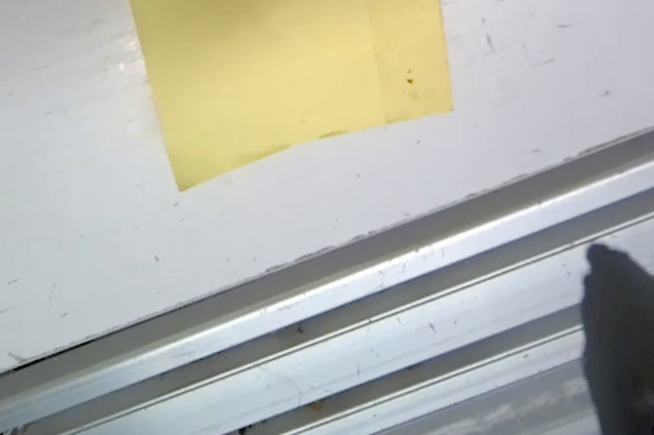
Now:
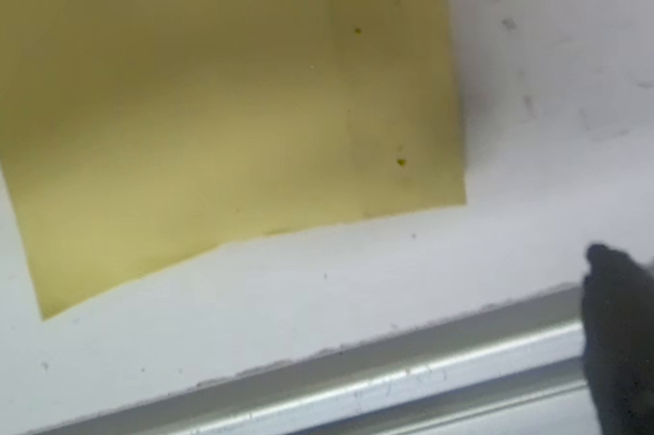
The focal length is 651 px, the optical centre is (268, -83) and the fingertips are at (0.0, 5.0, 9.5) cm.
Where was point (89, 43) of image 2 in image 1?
[212, 4]
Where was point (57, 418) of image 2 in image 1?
[162, 305]
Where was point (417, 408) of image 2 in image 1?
[424, 282]
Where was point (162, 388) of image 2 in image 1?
[241, 274]
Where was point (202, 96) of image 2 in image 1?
[282, 39]
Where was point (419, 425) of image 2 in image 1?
[426, 298]
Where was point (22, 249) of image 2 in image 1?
[164, 151]
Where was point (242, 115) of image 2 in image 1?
[307, 51]
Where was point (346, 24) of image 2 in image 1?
out of view
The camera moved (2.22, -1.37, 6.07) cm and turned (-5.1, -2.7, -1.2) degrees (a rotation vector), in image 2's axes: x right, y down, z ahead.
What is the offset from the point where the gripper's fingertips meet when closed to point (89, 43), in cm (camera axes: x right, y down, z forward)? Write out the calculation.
Same point in image 1: (212, 4)
Lens distortion: small
Without the rotation = (212, 4) rotated by (5.1, 2.7, 1.2) degrees = (242, -55)
Parallax in x = 242 − 89 = 153 px
Pixels from centre = 242 − 268 = -26 px
Depth = (focal length × move right − pixels from centre × move ahead) / parallax = (651 × 2.22 − (-26) × 6.07) / 153 = (1445.22 − (-157.82)) / 153 = 1603.04 / 153 = 10.5 cm
Right of the camera = (x − centre x) × depth / focal length = (89 − 268) × 10.5 / 651 = -2.9 cm
Down from the camera = (y − centre y) × depth / focal length = (43 − (-83)) × 10.5 / 651 = 2.0 cm
Offset = (right, down, depth) − fingertips = (-2.9, 2.0, 10.5) − (0.0, 5.0, 9.5) = (-2.9, -3.0, 1.0) cm
Between the fingers? no
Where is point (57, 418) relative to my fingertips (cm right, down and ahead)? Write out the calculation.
Same point in image 1: (162, 305)
Lens distortion: small
Without the rotation = (162, 305) rotated by (5.1, 2.7, 1.2) degrees = (190, 226)
Parallax in y = 226 − 418 = -192 px
Pixels from centre = 226 − (-83) = 309 px
Depth = (focal length × move down − pixels from centre × move ahead) / parallax = (651 × (-1.37) − 309 × 6.07) / (-192) = (-891.87 − 1875.63) / (-192) = -2767.5 / (-192) = 14.4 cm
Right of the camera ≈ -4.7 cm
Down from the camera ≈ 10.4 cm
Offset = (right, down, depth) − fingertips = (-4.7, 10.4, 14.4) − (0.0, 5.0, 9.5) = (-4.7, 5.4, 4.9) cm
Between the fingers? no
